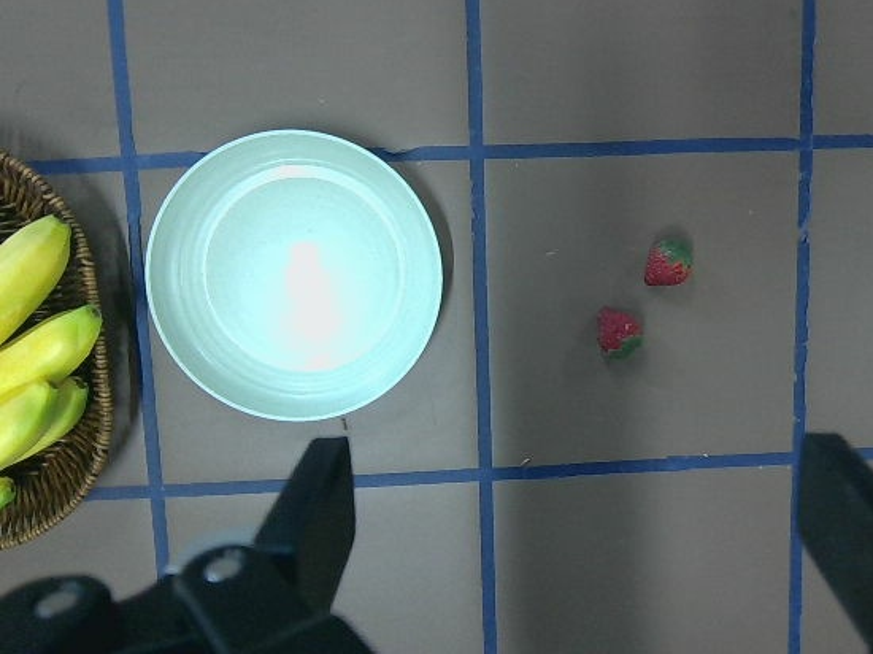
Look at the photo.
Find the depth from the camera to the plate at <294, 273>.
around 516 millimeters
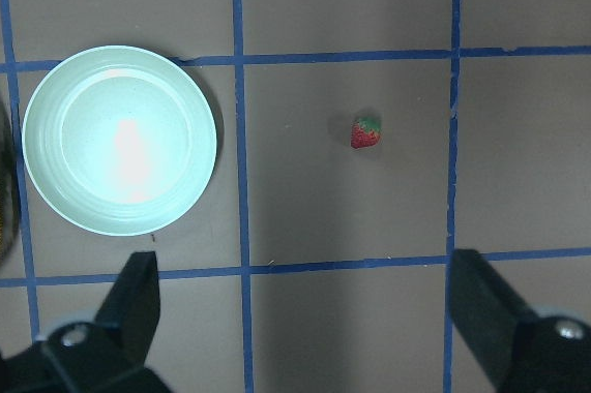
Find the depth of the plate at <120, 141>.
around 514 millimeters
